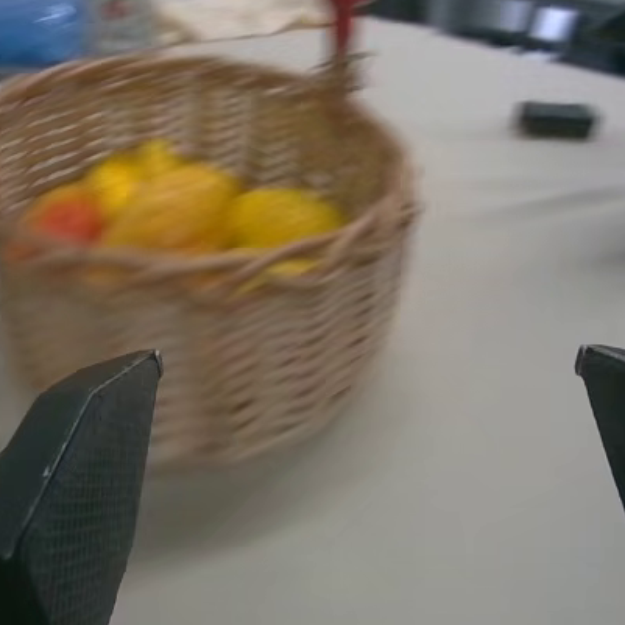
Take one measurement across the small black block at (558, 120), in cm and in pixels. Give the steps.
Real size ≈ 7.5 cm
Endpoints: (514, 118), (598, 122)
Apparent size = √((598 − 514)² + (122 − 118)²) = 84 px
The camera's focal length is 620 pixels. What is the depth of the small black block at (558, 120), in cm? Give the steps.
Distance = focal length × real size / apparent size = 620 × 7.5 / 84 = 55.4 cm
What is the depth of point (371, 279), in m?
0.212
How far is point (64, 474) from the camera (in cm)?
6.5
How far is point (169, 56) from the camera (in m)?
0.319
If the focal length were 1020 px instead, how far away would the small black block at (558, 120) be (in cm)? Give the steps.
Distance = focal length × real size / apparent size = 1020 × 7.5 / 84 = 91.1 cm
